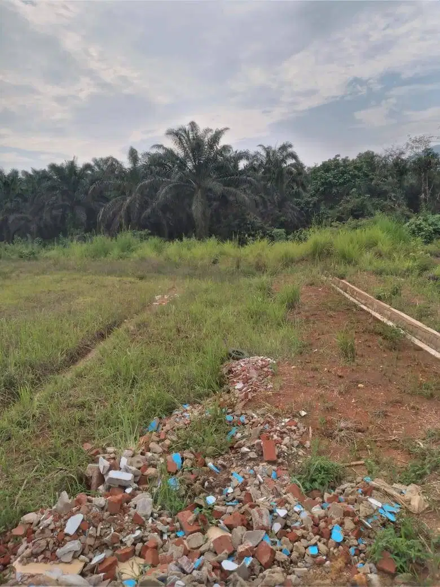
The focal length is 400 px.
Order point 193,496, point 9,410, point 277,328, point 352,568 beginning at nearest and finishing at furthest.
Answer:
point 352,568, point 193,496, point 9,410, point 277,328

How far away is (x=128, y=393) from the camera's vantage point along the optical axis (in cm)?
414

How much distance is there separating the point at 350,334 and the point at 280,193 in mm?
24423

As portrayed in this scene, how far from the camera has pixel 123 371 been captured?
4.50 meters

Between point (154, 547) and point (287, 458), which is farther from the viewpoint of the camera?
point (287, 458)

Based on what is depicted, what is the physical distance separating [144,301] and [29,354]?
3.36 m

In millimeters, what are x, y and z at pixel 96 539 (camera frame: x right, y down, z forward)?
(-716, 1426, 2330)

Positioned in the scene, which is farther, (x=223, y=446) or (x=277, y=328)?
(x=277, y=328)

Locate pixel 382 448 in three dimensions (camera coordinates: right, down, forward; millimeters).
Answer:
(1245, 1185, 3070)

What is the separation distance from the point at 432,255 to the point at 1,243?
2230 centimetres

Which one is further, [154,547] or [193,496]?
[193,496]

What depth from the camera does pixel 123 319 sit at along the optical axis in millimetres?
6996

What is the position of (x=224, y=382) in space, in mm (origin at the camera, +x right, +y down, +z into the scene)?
(46, 962, 4348)

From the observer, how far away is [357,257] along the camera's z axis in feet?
31.6

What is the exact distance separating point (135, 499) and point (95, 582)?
0.58 metres

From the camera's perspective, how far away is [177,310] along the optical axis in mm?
7121

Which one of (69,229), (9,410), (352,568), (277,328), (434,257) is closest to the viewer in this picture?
(352,568)

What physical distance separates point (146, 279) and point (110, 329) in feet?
16.8

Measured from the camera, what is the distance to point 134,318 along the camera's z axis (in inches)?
277

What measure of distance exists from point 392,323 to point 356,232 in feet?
19.9

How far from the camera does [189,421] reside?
3559 millimetres

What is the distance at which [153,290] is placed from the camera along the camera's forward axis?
9.37 metres

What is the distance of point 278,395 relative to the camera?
3.86 meters
